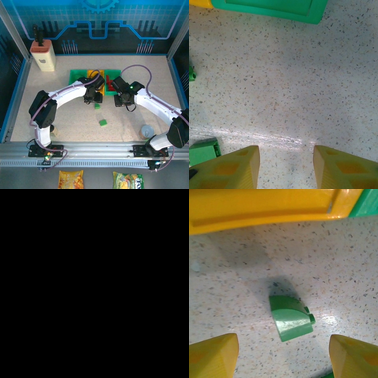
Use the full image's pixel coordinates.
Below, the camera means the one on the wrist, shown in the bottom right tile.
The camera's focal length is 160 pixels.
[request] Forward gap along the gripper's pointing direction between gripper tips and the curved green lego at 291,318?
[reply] 34 millimetres
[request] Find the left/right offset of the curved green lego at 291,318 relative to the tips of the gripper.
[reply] 6 millimetres right
